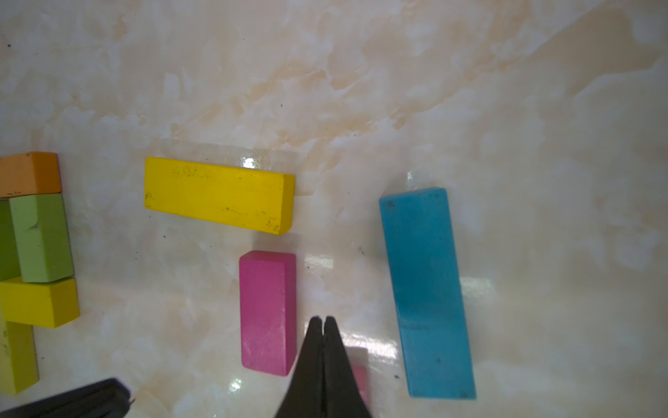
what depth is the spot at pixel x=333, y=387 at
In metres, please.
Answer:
Roughly 0.062 m from the viewpoint.
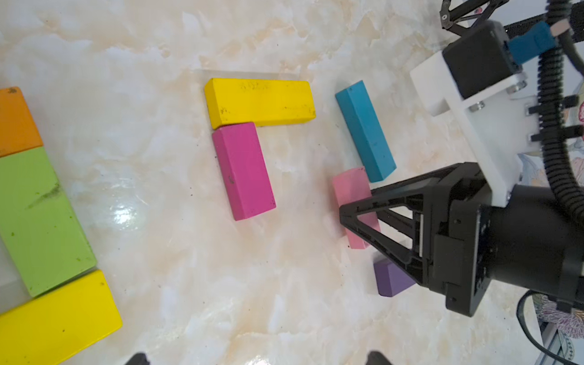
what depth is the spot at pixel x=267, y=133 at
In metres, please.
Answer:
Roughly 0.241 m from the viewpoint.
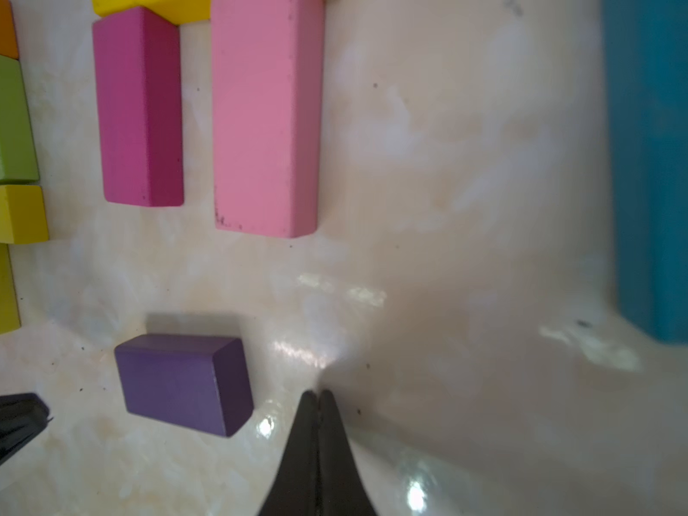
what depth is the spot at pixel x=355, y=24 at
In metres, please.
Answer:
Roughly 0.078 m from the viewpoint.
